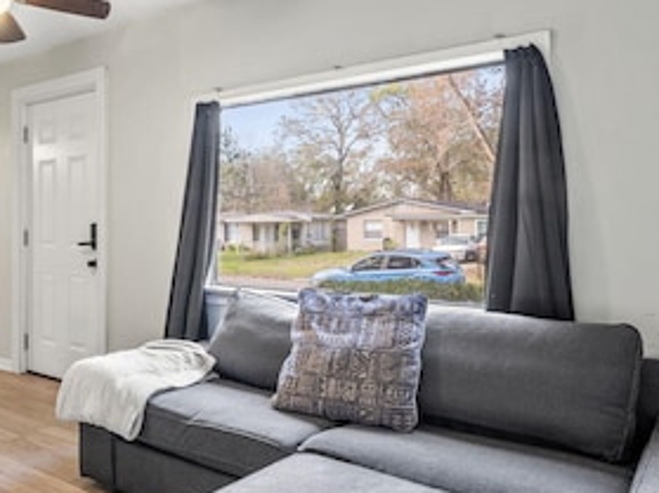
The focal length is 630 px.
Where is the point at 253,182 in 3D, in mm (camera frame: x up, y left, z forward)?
(363, 449, 3531)

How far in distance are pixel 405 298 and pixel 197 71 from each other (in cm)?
190

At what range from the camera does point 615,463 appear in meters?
2.14

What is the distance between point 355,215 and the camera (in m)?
3.18

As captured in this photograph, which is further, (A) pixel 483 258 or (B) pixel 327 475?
(A) pixel 483 258

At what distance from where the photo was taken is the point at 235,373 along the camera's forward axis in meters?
2.87

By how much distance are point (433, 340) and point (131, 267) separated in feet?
7.05

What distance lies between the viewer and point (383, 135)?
3092mm

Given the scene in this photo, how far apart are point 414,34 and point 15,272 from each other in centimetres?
345

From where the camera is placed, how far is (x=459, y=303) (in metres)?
2.89

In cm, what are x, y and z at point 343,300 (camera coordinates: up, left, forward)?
(-22, -4, 266)

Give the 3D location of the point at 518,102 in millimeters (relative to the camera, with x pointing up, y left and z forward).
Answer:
(568, -716, 2591)

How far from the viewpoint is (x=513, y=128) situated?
8.57 ft

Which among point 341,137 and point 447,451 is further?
point 341,137

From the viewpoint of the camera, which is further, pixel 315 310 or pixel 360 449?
pixel 315 310

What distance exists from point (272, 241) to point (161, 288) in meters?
0.79

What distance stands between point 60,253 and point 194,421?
2557 mm

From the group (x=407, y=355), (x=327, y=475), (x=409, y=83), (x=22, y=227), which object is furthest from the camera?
(x=22, y=227)

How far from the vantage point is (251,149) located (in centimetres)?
352

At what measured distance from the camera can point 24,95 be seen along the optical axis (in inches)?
176

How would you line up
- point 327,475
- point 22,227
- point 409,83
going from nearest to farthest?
point 327,475
point 409,83
point 22,227

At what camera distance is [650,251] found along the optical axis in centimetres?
242

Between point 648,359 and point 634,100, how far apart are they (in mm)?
923
